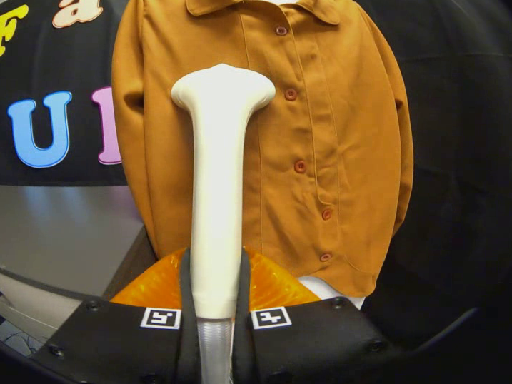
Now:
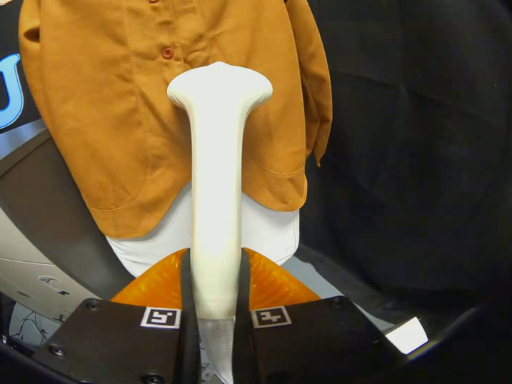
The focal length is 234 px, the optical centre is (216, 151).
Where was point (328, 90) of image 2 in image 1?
[408, 196]
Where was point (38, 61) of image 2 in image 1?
[140, 140]
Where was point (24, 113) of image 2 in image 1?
[67, 159]
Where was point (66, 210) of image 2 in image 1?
hidden
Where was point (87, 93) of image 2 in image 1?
hidden
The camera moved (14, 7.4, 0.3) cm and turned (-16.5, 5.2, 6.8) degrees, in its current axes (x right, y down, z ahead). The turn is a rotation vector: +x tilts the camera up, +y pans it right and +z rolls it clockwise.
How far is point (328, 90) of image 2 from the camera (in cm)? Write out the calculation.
In image 1: (408, 196)
Lens distortion: too large to triangulate
Depth: about 34.0 cm
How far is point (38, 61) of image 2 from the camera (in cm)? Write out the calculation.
In image 1: (140, 140)
Lens distortion: too large to triangulate
Depth: about 24.2 cm
